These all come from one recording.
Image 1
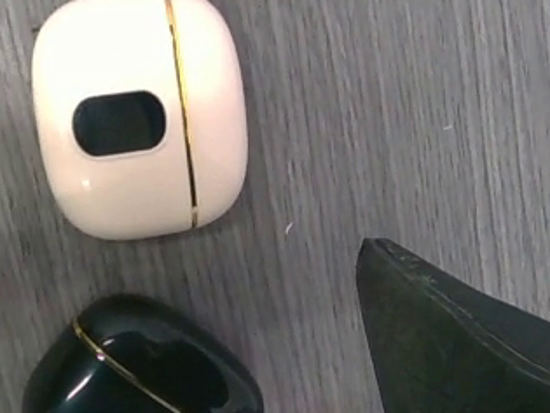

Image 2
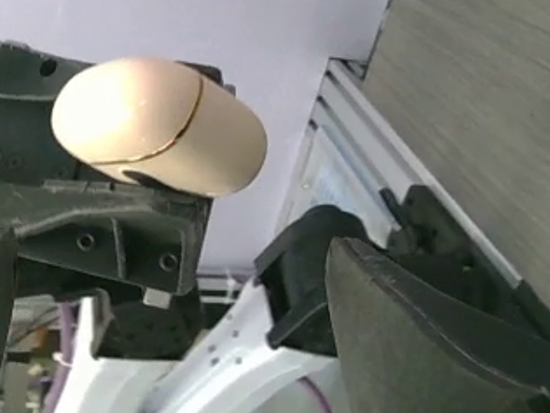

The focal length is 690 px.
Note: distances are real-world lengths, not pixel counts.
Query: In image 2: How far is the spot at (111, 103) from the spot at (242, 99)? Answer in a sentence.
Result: The segment joining the spot at (111, 103) and the spot at (242, 99) has a length of 0.580 m.
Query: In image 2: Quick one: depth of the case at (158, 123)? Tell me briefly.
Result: The case at (158, 123) is at a depth of 0.142 m.
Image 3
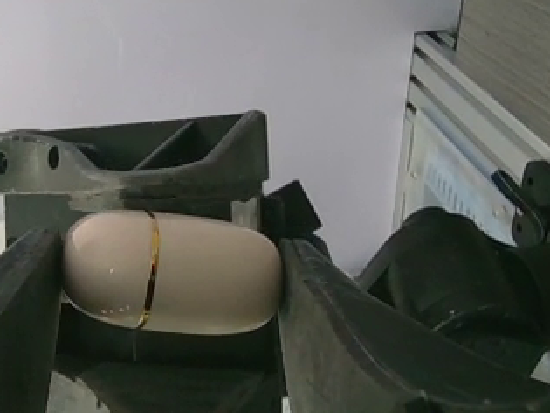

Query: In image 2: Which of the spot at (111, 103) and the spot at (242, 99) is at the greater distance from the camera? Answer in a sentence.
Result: Of the two, the spot at (111, 103) and the spot at (242, 99), the farther is the spot at (242, 99).
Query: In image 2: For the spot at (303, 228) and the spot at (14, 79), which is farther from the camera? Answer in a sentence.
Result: Looking at the spot at (303, 228) and the spot at (14, 79), the one further back is the spot at (303, 228).
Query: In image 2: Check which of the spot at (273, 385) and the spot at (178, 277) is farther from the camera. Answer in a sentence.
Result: Of the spot at (273, 385) and the spot at (178, 277), the more distant from the viewpoint is the spot at (273, 385).
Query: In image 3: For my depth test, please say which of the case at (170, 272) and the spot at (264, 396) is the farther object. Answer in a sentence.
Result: Comparing how far the case at (170, 272) and the spot at (264, 396) are from the camera, the farther is the spot at (264, 396).
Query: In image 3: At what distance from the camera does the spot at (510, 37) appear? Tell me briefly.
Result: The spot at (510, 37) is at a depth of 0.513 m.
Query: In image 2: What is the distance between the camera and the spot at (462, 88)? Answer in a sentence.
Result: The camera is separated from the spot at (462, 88) by 0.515 m.
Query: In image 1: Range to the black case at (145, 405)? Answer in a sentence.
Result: In camera coordinates, the black case at (145, 405) has a depth of 0.151 m.
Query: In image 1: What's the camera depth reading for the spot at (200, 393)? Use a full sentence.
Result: The distance between the camera and the spot at (200, 393) comes out to 0.156 m.
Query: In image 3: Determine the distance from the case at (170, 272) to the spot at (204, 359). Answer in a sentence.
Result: distance from the case at (170, 272) to the spot at (204, 359) is roughly 0.083 m
